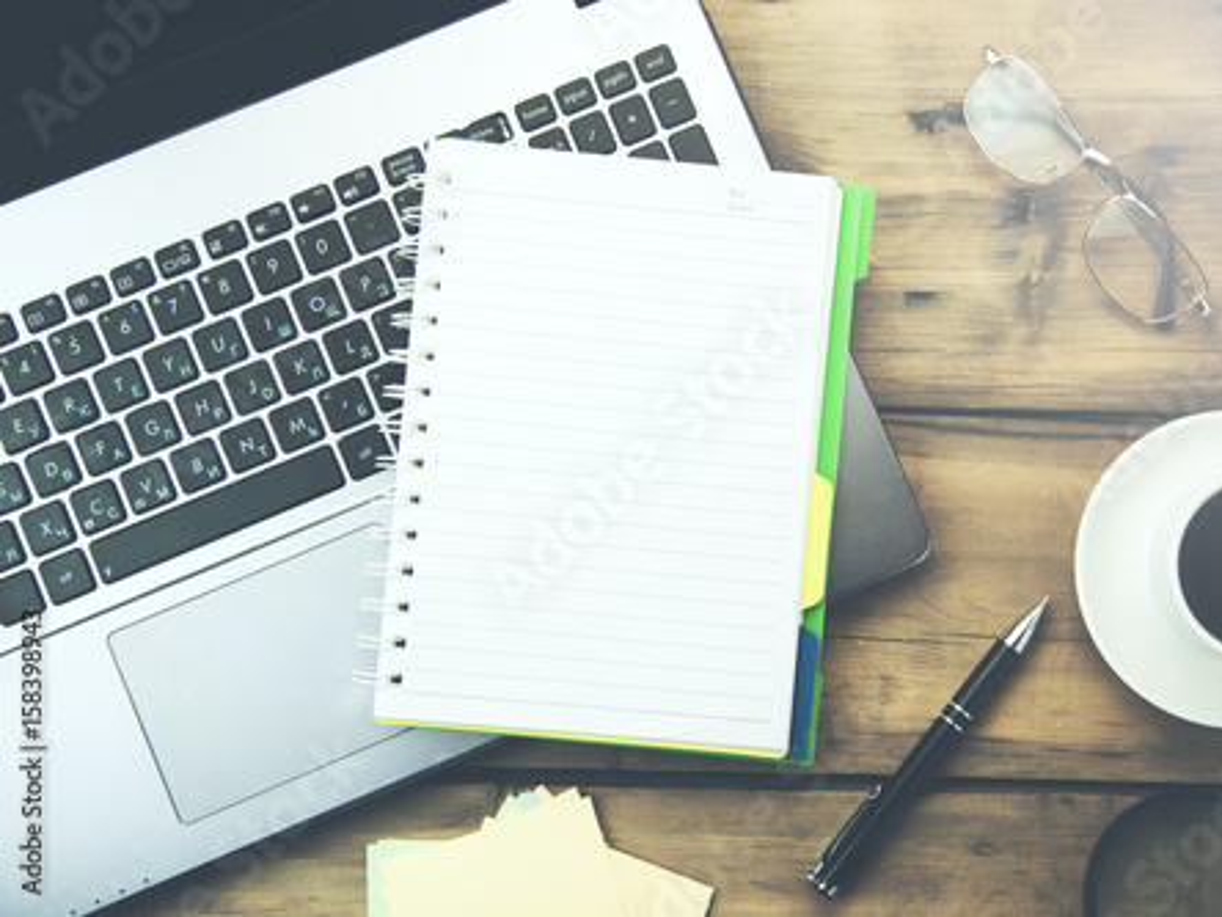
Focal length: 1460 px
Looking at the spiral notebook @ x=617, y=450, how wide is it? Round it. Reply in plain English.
The true width of the spiral notebook @ x=617, y=450 is 16 cm.

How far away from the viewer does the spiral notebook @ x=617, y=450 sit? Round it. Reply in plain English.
The spiral notebook @ x=617, y=450 is at a depth of 53 cm.

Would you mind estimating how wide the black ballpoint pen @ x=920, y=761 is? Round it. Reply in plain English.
The physical width of the black ballpoint pen @ x=920, y=761 comes out to 1 cm.

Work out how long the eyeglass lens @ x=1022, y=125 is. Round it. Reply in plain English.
The span of the eyeglass lens @ x=1022, y=125 along its longest direction is 5 cm.

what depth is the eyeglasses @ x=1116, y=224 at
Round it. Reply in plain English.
The eyeglasses @ x=1116, y=224 has a depth from the camera of 58 cm.

